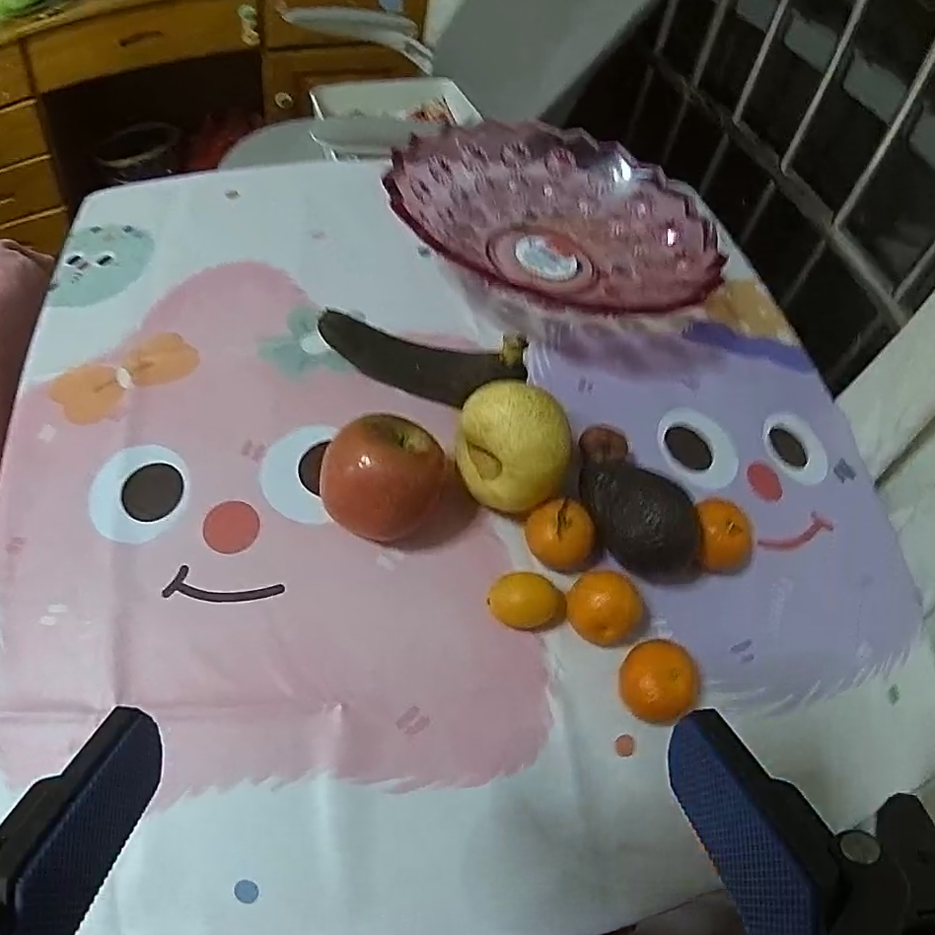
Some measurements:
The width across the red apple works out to 7 cm.
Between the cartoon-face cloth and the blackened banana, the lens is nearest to the cartoon-face cloth.
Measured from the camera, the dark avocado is 32 cm away.
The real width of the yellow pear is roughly 6 cm.
